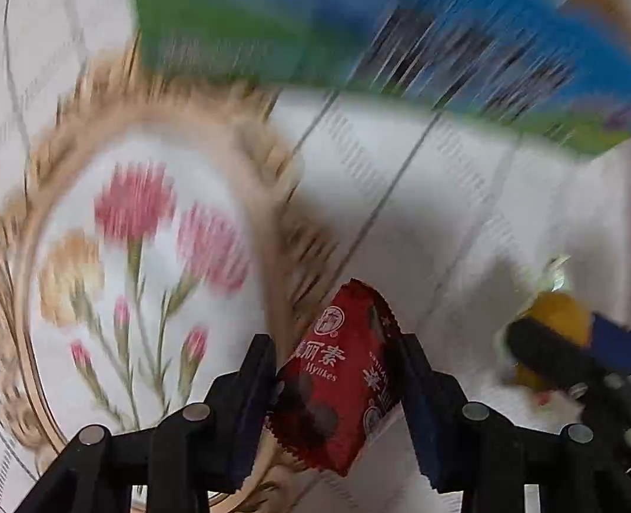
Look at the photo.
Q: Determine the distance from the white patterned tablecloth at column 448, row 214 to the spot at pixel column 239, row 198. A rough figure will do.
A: 147 millimetres
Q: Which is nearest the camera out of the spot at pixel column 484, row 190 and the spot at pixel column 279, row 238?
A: the spot at pixel column 279, row 238
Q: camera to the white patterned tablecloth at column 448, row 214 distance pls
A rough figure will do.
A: 249 millimetres
